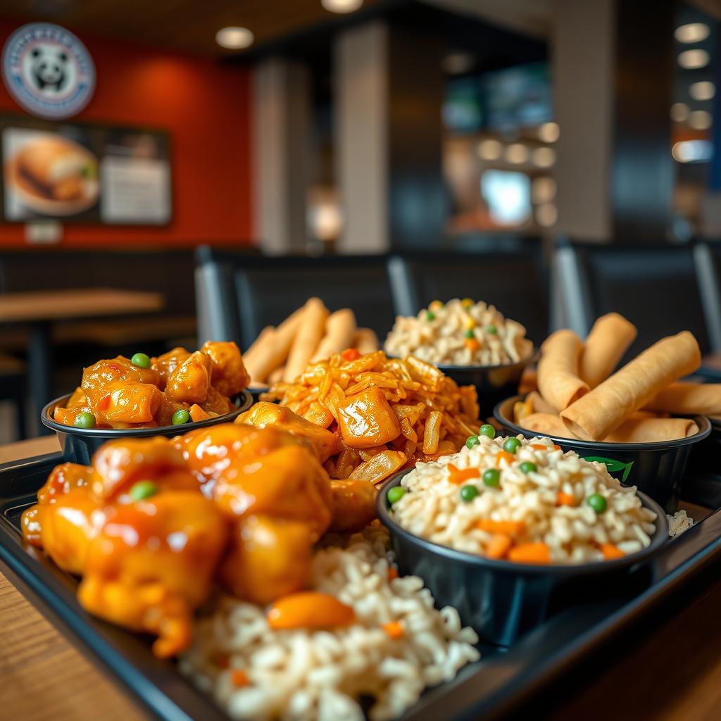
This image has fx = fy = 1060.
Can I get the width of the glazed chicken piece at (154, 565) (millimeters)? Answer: Measured across, the glazed chicken piece at (154, 565) comes to 47 millimeters.
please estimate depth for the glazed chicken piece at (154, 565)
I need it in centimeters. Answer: From the lens, the glazed chicken piece at (154, 565) is about 39.2 centimeters away.
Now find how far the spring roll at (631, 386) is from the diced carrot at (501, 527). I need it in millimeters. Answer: The 3D distance between the diced carrot at (501, 527) and the spring roll at (631, 386) comes to 200 millimeters.
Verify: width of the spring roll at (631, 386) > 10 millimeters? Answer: Yes.
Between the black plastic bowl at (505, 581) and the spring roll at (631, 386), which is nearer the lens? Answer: In the comparison between the spring roll at (631, 386) and the black plastic bowl at (505, 581), the closer to the camera is the black plastic bowl.
